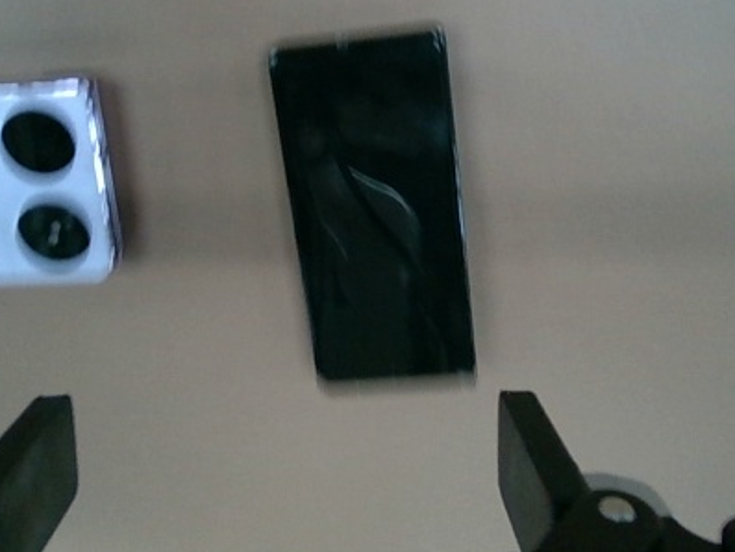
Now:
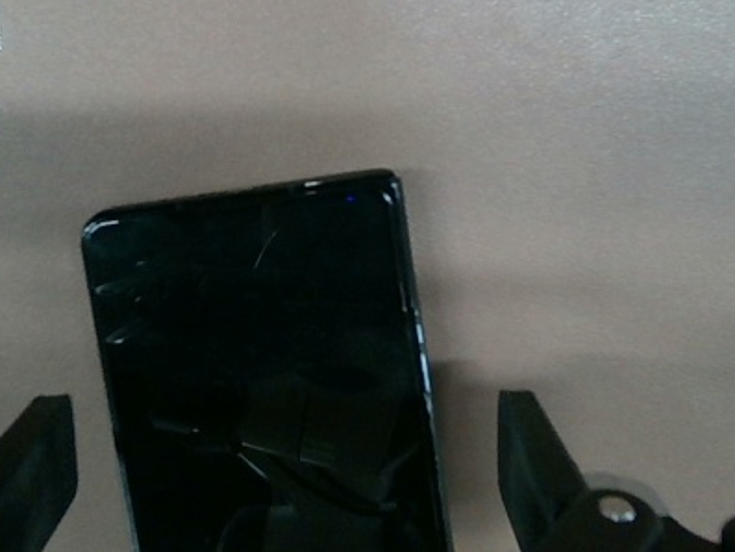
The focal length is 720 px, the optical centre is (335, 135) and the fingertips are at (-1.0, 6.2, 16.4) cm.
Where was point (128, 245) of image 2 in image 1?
[294, 77]
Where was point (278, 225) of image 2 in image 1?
[371, 61]
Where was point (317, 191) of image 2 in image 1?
[394, 40]
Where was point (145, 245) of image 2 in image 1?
[302, 77]
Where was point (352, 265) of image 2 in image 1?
[420, 92]
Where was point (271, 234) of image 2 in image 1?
[367, 69]
